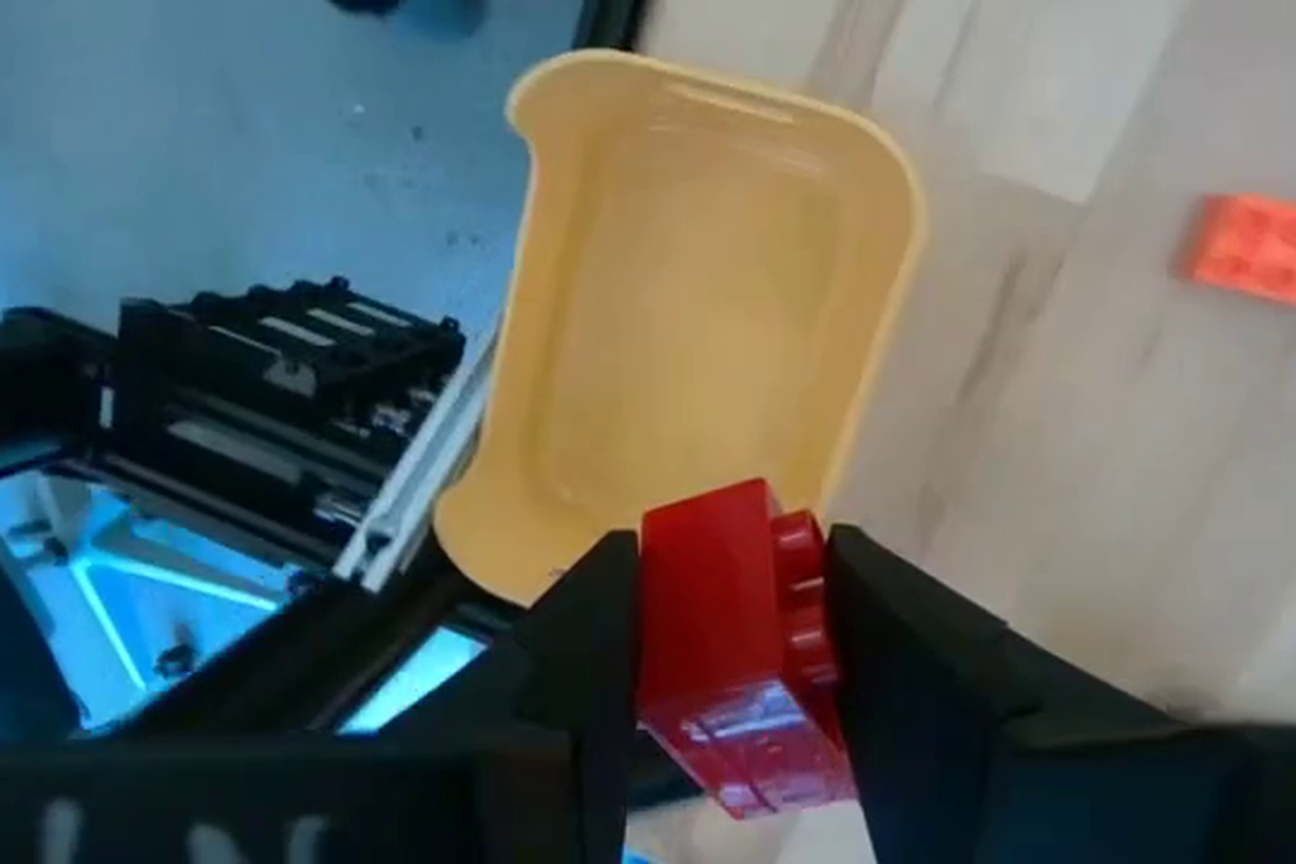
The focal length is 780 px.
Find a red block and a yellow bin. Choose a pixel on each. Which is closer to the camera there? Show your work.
Red block: pixel (728, 634), depth ≈ 9.0 cm
Yellow bin: pixel (692, 315), depth ≈ 34.8 cm
Comparison: 9.0 < 34.8
Closer to the camera: red block
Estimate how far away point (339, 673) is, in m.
0.261
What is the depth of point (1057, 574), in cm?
34.4
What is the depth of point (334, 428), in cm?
42.1
